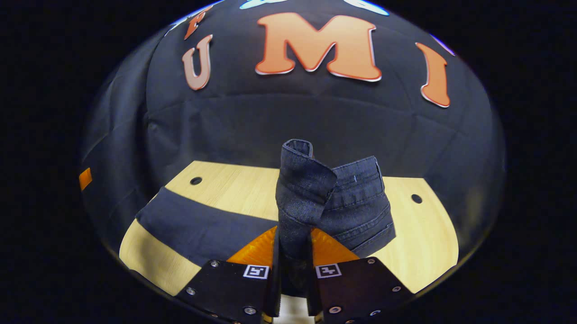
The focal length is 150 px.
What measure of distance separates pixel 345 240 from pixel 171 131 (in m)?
0.862

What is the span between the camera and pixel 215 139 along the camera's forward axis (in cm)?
54.7

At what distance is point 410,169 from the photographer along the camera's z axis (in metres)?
0.441

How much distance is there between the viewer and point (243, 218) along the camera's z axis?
0.355 m

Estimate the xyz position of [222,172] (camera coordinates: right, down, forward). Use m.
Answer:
(-0.283, 0.029, 0.562)

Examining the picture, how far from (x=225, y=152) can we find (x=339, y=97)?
50.5cm

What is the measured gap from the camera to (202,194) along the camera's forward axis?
439 mm

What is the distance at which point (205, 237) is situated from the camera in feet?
0.938

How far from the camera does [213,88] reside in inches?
15.99

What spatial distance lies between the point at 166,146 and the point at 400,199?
113.4 centimetres

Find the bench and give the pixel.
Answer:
(423, 243)

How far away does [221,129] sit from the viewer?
513 millimetres

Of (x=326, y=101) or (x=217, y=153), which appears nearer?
(x=326, y=101)

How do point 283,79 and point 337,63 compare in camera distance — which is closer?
point 337,63

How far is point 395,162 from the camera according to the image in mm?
436

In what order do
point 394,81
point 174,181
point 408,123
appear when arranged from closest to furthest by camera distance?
point 394,81
point 408,123
point 174,181

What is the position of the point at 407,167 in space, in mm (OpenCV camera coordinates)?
(475, 5, 437)

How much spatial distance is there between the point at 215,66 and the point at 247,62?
13.6 centimetres
